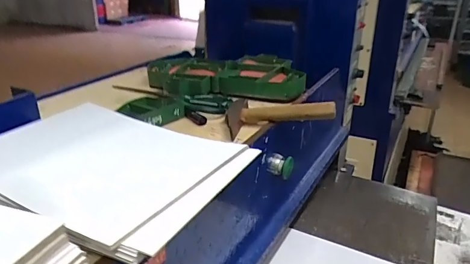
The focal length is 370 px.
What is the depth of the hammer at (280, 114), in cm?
58.0
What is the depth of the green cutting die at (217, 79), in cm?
75.0
